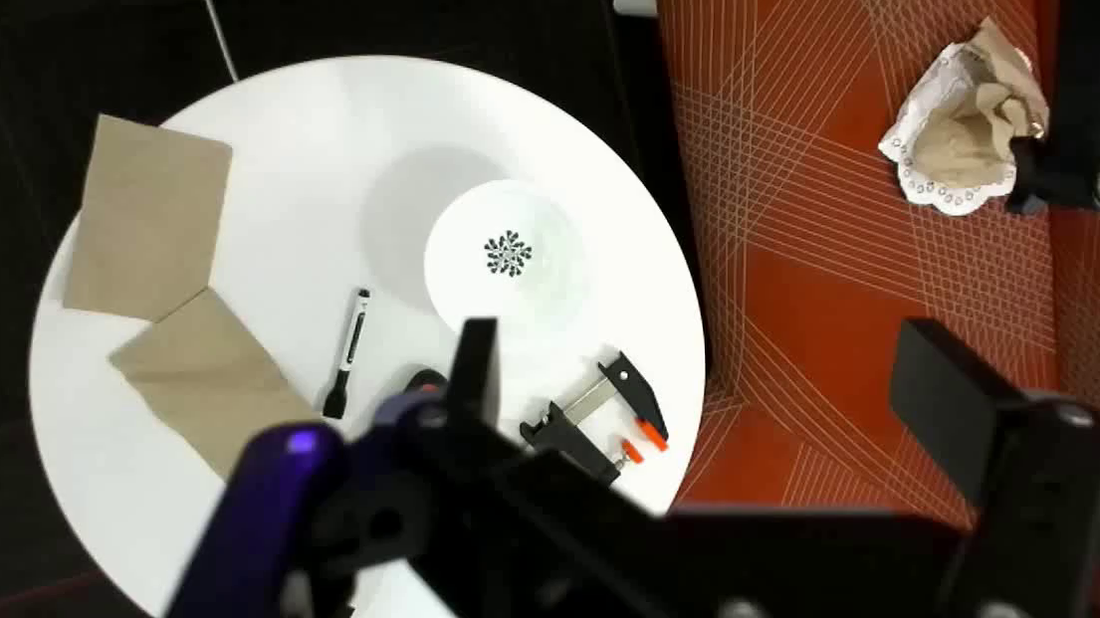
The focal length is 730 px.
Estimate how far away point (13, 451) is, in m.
1.238
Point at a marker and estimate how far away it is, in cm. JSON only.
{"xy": [335, 402], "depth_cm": 66.9}
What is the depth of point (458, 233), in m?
0.664
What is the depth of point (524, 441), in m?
0.719
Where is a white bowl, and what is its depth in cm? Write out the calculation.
Location: (504, 263)
Endpoints: (507, 180), (507, 351)
Apparent span = 351 - 180 = 171 px
True span ≈ 15.5 cm
Depth = focal length * true span / apparent span = 730 * 15.5 / 171 = 66.2 cm
